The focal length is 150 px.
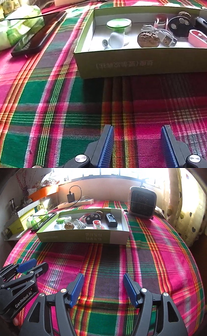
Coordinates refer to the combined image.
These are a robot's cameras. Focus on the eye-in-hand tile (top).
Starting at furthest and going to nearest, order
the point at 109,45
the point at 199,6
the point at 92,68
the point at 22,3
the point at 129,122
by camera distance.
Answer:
the point at 22,3, the point at 199,6, the point at 109,45, the point at 92,68, the point at 129,122

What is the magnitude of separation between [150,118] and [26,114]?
0.136 m

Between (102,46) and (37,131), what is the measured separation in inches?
5.64

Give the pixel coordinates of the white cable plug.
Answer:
(166, 39)

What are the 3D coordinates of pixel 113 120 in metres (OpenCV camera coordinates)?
(0.009, 0.033, 0.138)

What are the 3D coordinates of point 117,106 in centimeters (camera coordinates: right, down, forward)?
(1.3, 2.2, 14.7)

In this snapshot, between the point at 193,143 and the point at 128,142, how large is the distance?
2.23 inches

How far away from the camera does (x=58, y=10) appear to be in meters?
0.410

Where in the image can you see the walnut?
(148, 39)

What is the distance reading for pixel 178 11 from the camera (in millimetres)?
235

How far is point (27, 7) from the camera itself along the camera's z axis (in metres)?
0.330

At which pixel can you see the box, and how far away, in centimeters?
(162, 65), 15.2 centimeters

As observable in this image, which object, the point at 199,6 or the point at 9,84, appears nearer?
the point at 9,84

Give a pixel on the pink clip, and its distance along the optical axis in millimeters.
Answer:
(202, 40), 175 millimeters

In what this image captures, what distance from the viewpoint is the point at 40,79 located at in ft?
0.642

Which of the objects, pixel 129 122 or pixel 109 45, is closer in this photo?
pixel 129 122

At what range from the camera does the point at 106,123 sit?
0.447ft

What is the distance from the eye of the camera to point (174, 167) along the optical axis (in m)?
0.065

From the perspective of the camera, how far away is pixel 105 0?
0.404m

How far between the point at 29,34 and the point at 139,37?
237 millimetres

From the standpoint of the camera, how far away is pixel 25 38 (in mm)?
281
